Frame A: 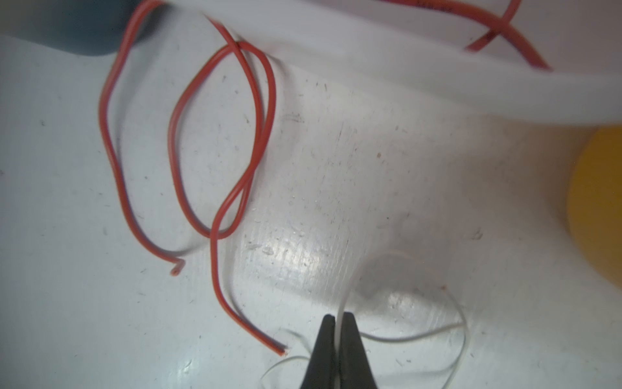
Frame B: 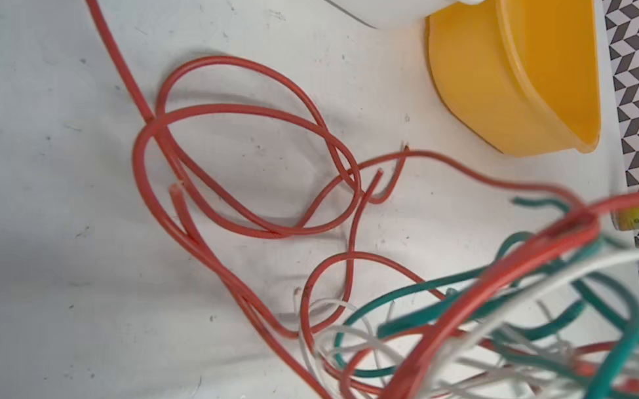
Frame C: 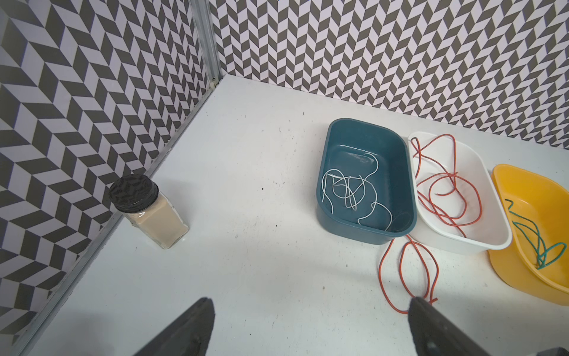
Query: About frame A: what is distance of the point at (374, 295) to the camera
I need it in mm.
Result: ~111 millimeters
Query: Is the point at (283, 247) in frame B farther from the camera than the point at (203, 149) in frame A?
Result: yes
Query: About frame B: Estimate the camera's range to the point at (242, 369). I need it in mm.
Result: ~185 millimeters
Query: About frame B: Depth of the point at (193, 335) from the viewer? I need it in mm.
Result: ~174 millimeters
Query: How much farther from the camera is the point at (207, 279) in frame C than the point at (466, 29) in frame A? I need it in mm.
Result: 200 millimeters
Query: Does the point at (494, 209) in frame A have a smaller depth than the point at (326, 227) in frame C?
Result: yes
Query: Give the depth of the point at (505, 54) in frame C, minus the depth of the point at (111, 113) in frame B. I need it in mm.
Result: 341 millimeters
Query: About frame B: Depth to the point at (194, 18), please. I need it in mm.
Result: ~200 millimeters
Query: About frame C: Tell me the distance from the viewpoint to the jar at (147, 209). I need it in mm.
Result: ~251 millimeters
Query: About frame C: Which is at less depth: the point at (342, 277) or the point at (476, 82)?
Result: the point at (342, 277)
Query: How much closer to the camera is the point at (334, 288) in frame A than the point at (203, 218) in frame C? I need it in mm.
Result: 230 millimeters
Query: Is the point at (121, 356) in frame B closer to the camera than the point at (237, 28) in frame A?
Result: no
